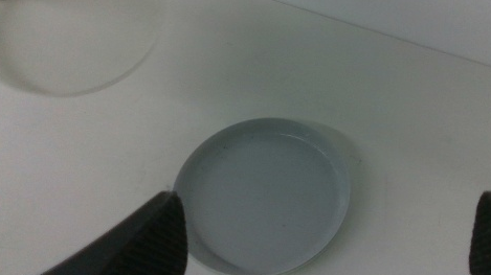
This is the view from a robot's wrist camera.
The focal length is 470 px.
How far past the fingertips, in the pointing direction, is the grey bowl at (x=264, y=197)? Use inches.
13.4
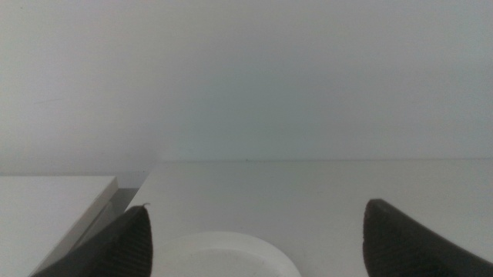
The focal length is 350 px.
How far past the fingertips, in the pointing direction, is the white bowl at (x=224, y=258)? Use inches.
9.2
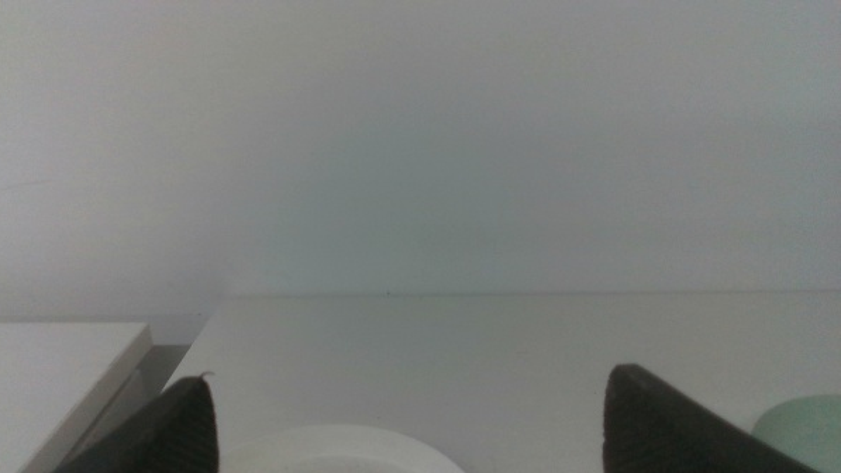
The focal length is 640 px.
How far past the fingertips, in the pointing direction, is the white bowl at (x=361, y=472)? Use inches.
9.1
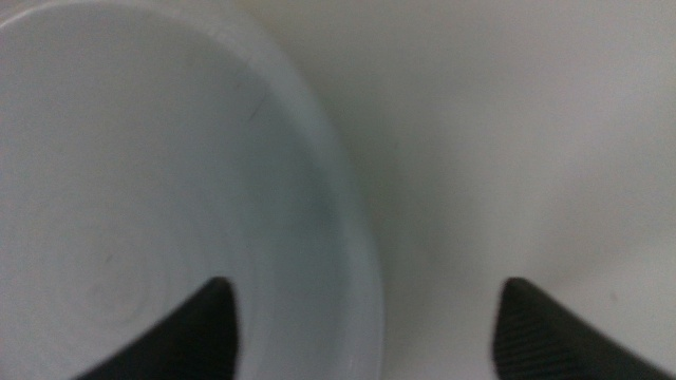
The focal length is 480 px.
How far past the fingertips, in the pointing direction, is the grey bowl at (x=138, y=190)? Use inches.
2.2
